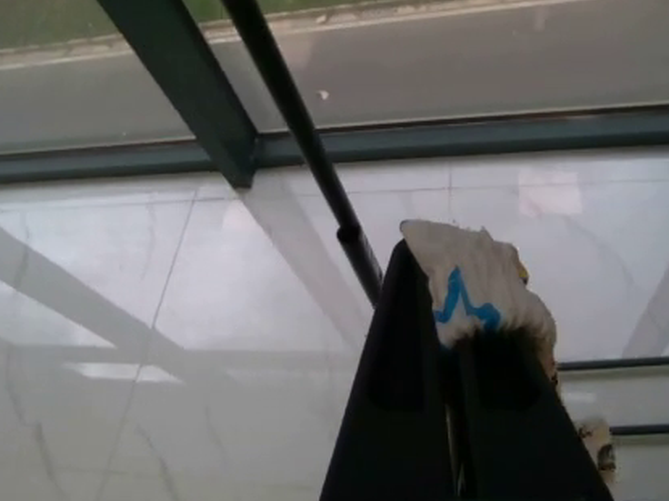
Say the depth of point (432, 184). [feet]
5.3
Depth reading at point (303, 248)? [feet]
5.2
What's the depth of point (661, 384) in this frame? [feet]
4.0
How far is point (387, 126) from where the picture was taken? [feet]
5.5
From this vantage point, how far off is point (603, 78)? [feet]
4.6
